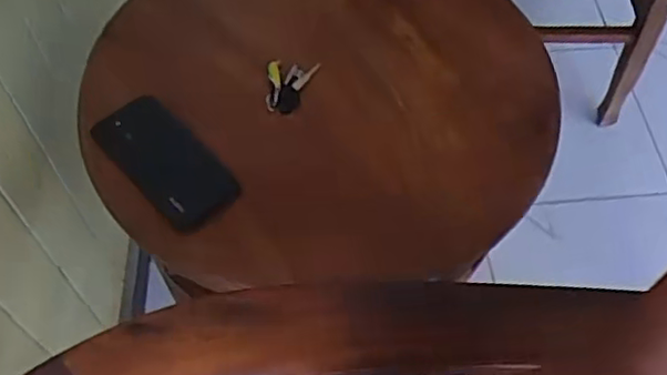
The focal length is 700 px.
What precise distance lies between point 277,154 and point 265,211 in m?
0.07

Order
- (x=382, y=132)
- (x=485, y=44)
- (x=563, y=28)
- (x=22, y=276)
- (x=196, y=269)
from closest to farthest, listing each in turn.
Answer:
(x=196, y=269) < (x=382, y=132) < (x=485, y=44) < (x=22, y=276) < (x=563, y=28)

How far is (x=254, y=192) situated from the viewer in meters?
0.68

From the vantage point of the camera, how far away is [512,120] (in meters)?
0.74

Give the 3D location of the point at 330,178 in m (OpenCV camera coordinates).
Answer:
(-0.003, -0.009, 0.683)

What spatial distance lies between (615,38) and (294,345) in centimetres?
104.8

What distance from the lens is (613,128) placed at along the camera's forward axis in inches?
56.45

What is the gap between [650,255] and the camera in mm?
1300

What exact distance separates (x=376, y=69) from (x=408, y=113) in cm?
6.9

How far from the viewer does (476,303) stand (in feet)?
1.63

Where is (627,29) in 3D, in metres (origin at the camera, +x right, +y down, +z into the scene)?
(0.522, -0.280, 1.237)

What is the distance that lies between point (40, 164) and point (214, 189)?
0.33 meters

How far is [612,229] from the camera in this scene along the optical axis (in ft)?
4.39

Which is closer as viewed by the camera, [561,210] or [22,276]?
[22,276]

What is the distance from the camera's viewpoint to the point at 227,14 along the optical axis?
0.80m

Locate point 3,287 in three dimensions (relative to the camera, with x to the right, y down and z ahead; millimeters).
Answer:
(-457, 139, 966)

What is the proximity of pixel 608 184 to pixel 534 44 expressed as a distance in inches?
26.63

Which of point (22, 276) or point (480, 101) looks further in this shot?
point (22, 276)

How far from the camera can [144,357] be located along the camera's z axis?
405 millimetres

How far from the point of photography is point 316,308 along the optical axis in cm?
45.5

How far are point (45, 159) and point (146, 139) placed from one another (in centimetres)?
25.5

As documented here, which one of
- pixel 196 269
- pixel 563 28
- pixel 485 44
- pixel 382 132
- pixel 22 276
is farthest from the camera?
pixel 563 28

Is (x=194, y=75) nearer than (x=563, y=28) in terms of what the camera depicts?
Yes
